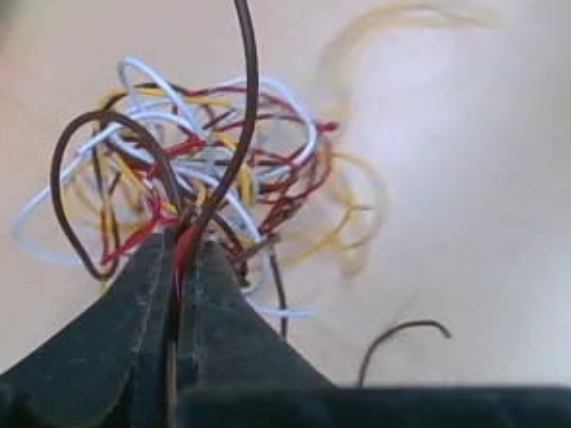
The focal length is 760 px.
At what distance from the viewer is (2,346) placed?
29.0cm

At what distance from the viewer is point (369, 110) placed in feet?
1.03

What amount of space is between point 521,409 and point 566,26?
31.8cm

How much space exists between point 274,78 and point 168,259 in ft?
0.66

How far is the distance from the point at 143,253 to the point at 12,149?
7.93 inches

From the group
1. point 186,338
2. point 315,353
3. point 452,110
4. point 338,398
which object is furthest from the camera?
point 452,110

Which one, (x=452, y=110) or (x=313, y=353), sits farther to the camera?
(x=452, y=110)

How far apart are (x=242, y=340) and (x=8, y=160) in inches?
9.60

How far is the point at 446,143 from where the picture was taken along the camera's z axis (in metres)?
0.31

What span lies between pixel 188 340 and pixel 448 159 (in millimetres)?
233

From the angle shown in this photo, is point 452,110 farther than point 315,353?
Yes

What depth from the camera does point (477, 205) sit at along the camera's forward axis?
1.000 feet

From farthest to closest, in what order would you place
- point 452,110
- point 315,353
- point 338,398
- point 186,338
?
point 452,110 → point 315,353 → point 186,338 → point 338,398

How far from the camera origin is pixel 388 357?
292 mm

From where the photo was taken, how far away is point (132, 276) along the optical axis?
118 millimetres

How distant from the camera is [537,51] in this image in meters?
0.32

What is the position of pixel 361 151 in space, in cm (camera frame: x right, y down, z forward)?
(3.0, -2.6, 30.9)

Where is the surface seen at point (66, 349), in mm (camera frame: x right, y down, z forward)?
(-26, 16, 89)

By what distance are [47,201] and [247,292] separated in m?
0.09

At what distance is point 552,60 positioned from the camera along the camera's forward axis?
31.8 cm

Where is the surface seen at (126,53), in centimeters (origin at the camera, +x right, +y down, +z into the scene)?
(-6.9, -6.9, 31.7)

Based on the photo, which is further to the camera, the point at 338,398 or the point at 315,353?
the point at 315,353

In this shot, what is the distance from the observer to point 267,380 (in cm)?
8.0
